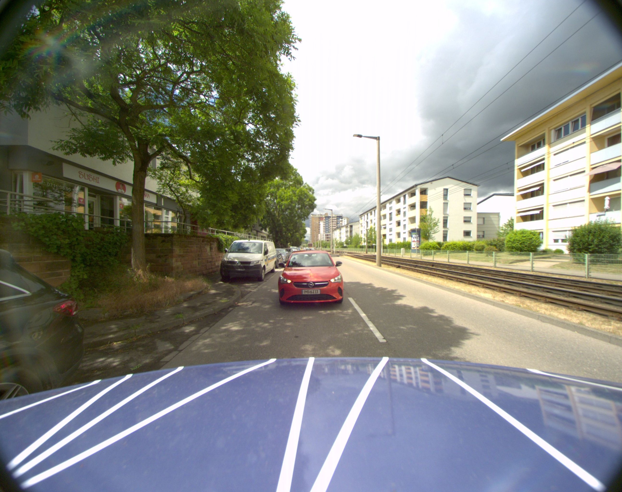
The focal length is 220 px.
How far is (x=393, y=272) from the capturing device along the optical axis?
43.9 feet

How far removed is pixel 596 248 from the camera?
12765mm

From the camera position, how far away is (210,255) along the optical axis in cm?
1070

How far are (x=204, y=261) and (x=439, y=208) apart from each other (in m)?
45.0

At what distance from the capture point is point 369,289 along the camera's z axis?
27.3ft

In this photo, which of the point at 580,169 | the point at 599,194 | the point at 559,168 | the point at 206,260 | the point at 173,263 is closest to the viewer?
the point at 173,263

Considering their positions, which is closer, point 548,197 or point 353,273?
point 353,273

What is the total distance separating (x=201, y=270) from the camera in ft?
32.0

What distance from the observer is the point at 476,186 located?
42754 millimetres

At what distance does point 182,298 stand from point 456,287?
966cm

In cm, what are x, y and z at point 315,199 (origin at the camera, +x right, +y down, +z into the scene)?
(51, -716, 3194)

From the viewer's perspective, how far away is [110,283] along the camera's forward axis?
5366 mm

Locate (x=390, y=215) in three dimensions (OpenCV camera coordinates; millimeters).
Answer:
(20423, -8564, 56874)

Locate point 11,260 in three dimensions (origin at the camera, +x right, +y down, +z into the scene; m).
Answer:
(-4.91, 0.20, 3.57)

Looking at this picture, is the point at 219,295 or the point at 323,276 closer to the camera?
the point at 323,276

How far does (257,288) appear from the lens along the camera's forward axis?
904cm

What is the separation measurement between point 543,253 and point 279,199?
2959cm

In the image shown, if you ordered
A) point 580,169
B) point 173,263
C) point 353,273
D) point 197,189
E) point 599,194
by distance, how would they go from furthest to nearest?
point 580,169 > point 599,194 > point 353,273 > point 173,263 > point 197,189

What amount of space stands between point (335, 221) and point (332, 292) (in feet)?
143

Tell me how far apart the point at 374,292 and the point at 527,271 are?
38.3ft

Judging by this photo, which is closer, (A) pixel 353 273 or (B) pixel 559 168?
(A) pixel 353 273

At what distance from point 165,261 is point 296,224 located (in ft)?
93.8

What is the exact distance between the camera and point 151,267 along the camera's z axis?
7.69 metres
